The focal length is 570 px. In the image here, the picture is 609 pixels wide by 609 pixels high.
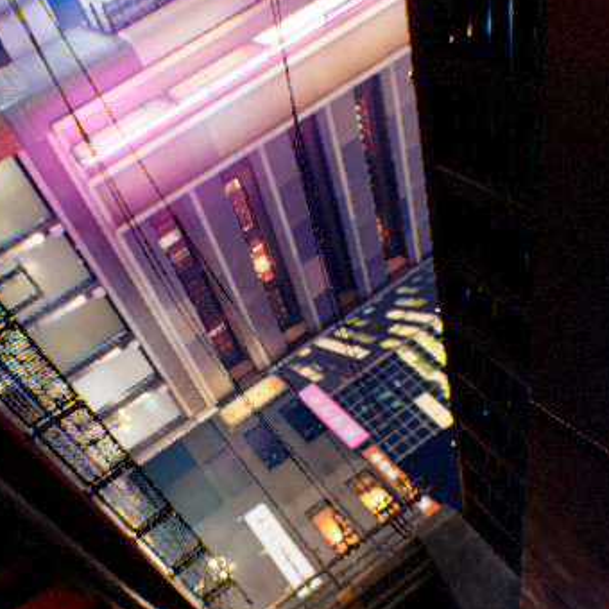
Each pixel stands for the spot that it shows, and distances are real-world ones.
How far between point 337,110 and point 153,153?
7683 millimetres

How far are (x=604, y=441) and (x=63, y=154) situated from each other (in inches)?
666

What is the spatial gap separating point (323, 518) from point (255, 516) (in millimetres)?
4018

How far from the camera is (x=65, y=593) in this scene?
35.5 ft

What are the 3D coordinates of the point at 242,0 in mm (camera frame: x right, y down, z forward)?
(-2183, -9696, 19789)

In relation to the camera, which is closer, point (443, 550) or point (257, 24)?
point (443, 550)

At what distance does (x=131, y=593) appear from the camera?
13087 millimetres

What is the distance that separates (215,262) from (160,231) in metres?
2.56

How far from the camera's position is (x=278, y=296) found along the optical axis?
1118 inches

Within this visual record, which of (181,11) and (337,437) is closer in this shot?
(181,11)

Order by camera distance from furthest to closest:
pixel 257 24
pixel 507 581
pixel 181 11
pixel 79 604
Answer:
pixel 257 24 > pixel 181 11 > pixel 507 581 > pixel 79 604

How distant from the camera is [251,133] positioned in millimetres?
21999

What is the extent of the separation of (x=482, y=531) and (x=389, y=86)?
17.1m

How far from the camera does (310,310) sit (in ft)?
90.9

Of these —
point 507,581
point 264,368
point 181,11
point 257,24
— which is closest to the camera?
point 507,581

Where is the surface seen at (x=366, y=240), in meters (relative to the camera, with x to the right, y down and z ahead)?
(2.65, -2.79, 27.76)

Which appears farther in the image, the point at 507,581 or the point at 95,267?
the point at 95,267

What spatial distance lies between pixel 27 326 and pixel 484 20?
703 inches

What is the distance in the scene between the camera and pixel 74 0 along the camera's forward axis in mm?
25133

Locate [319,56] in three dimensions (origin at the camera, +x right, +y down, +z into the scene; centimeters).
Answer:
(34, -887, 2235)

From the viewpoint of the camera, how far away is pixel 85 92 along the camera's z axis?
58.9 ft

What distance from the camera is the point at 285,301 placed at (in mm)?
28609

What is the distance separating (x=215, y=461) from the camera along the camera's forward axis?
3714cm
